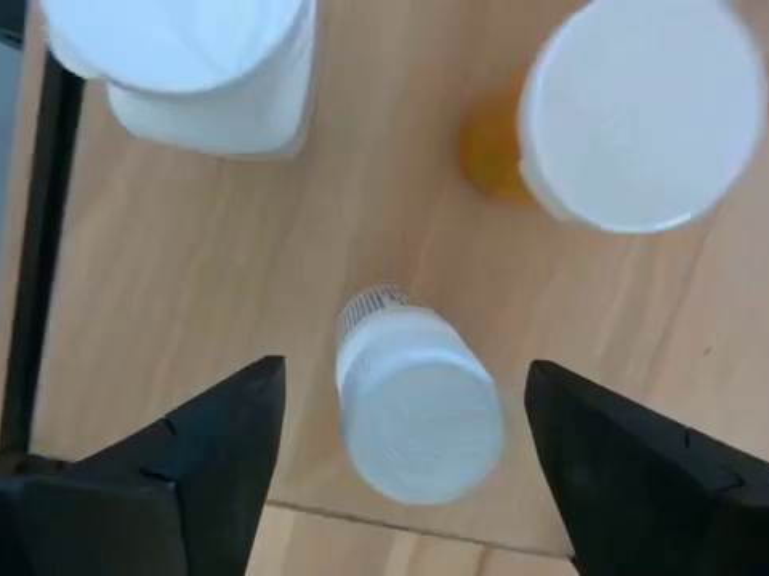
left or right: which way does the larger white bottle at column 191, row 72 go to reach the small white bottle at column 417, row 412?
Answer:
right
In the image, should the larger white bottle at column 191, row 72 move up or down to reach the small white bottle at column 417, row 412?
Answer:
down
